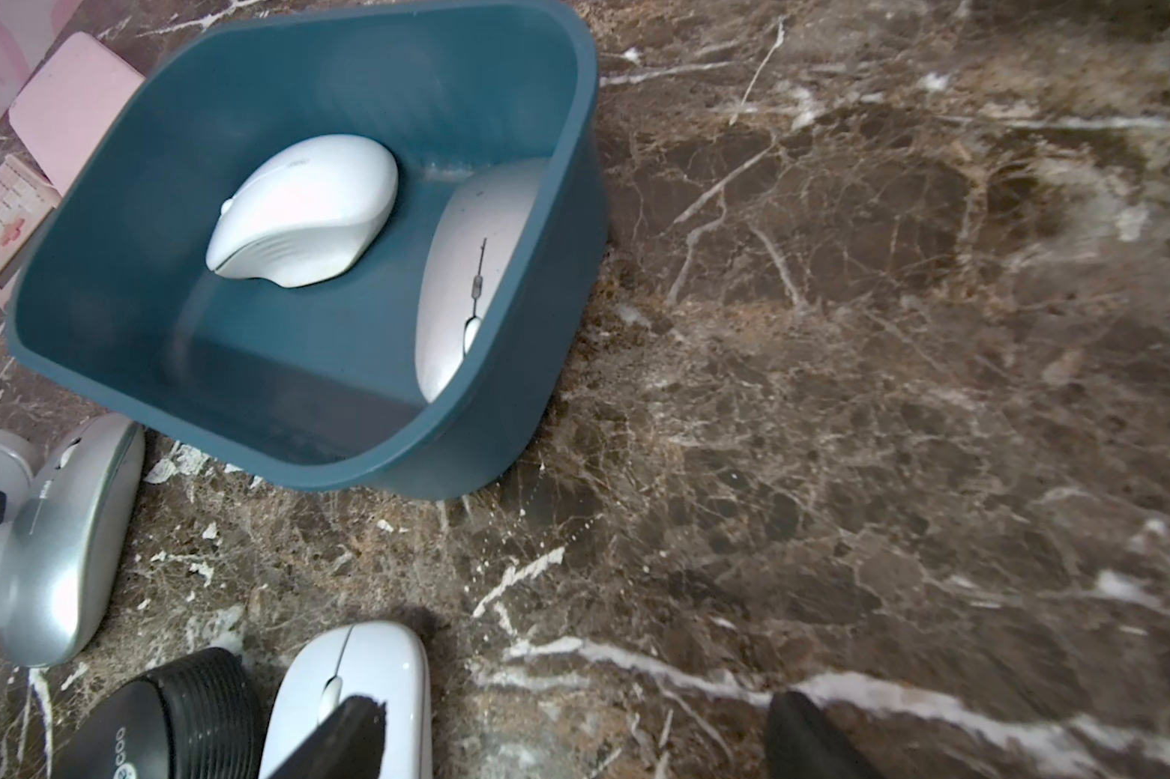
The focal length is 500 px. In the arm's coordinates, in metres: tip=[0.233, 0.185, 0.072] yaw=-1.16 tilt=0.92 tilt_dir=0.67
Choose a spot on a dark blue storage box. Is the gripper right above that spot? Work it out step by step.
Dark blue storage box: at (274, 375)
Where the gripper would land: (635, 706)
Offset right in the image ~ -0.167 m
Offset up in the image ~ 0.130 m
Image right, in the arm's axes = (cos(yaw), sin(yaw)) = (cos(-1.16), sin(-1.16)) = (0.399, -0.917)
Image up, in the arm's axes = (-sin(yaw), cos(yaw)) = (0.917, 0.399)
Move = offset right * image right + offset up * image up = -0.167 * (0.399, -0.917) + 0.130 * (0.917, 0.399) = (0.053, 0.205) m
New position = tip + move = (0.233, 0.185) + (0.053, 0.205) = (0.286, 0.390) m
Length of the move = sqrt(0.053**2 + 0.205**2) = 0.212 m
Lined up (within 0.02 m)? 0.212 >= 0.02, so no
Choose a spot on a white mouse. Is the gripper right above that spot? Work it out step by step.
White mouse: at (489, 207)
Where the gripper would land: (635, 706)
Offset right in the image ~ -0.042 m
Offset up in the image ~ 0.162 m
Image right, in the arm's axes = (cos(yaw), sin(yaw)) = (cos(-1.16), sin(-1.16)) = (0.399, -0.917)
Image up, in the arm's axes = (-sin(yaw), cos(yaw)) = (0.917, 0.399)
Move = offset right * image right + offset up * image up = -0.042 * (0.399, -0.917) + 0.162 * (0.917, 0.399) = (0.132, 0.103) m
New position = tip + move = (0.233, 0.185) + (0.132, 0.103) = (0.365, 0.288) m
Length of the move = sqrt(0.132**2 + 0.103**2) = 0.167 m
Lined up (within 0.02 m)? 0.167 >= 0.02, so no
